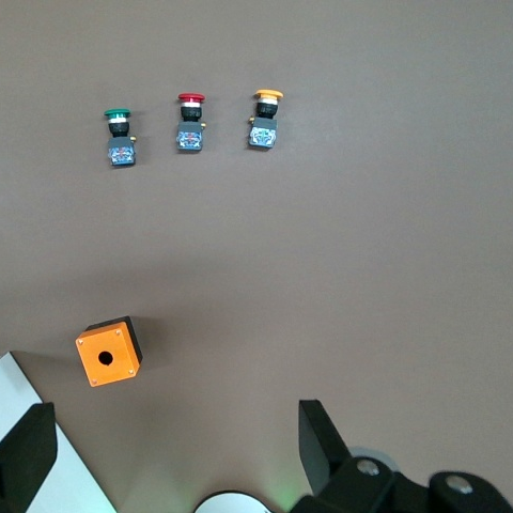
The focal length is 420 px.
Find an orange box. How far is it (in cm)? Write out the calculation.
Position in the image: (108, 346)
Edge pixels: (82, 360), (137, 344)
Apparent span = √((137 − 82)² + (360 − 344)²) = 57 px
Actual span ≈ 8.4 cm
Distance = focal length × actual span ÷ apparent span = 420 × 8.4 ÷ 57 = 61.9 cm
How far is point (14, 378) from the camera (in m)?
0.647
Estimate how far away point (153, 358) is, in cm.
67.4
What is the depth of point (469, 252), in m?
0.631
